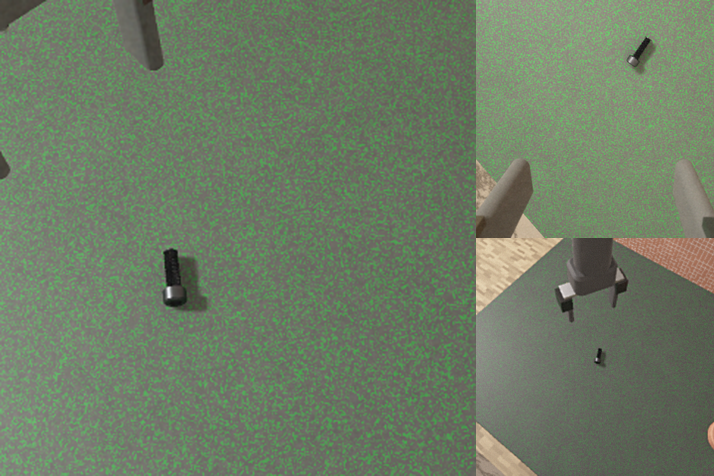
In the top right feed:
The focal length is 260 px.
distance, fingertips to the bolt at pixel x=637, y=54 = 28.6 cm
